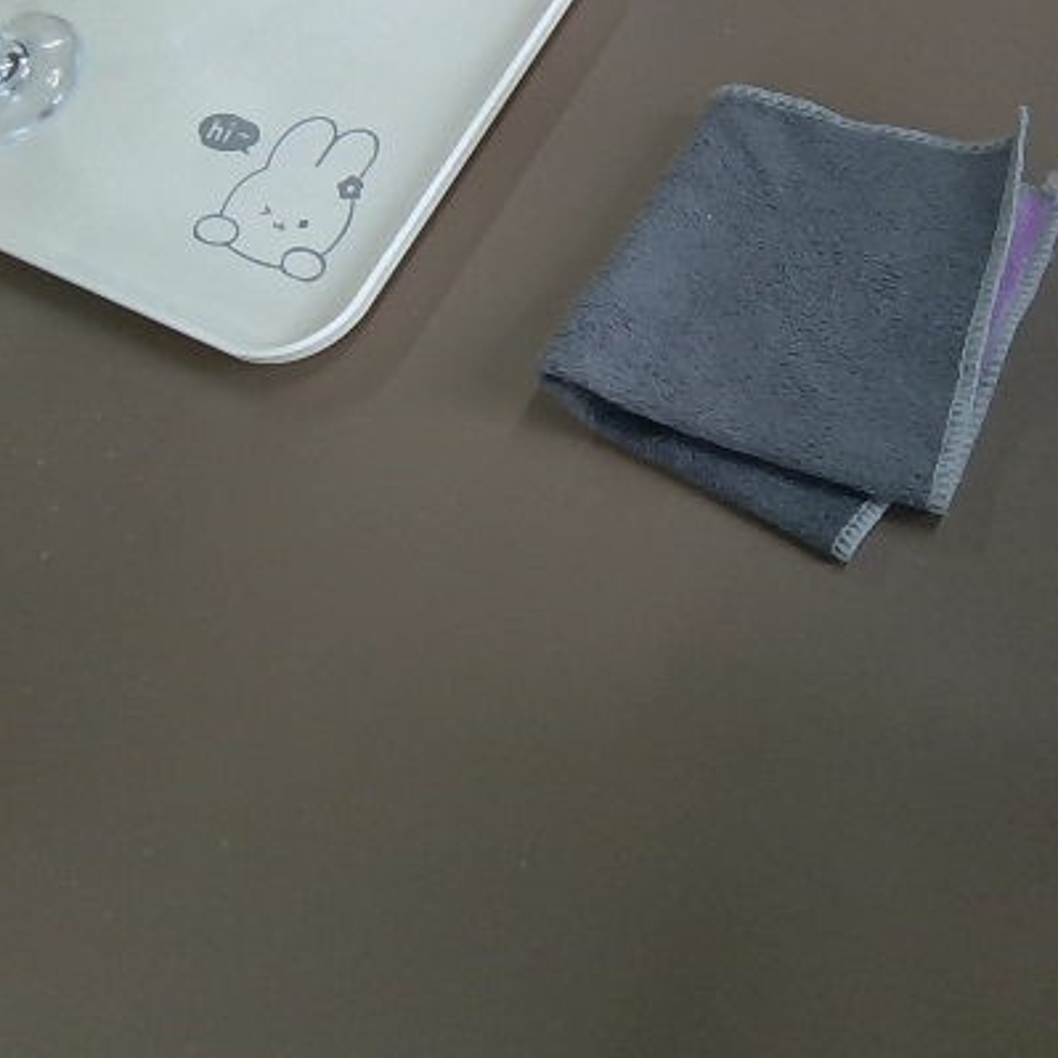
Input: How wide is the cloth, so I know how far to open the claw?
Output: 121mm
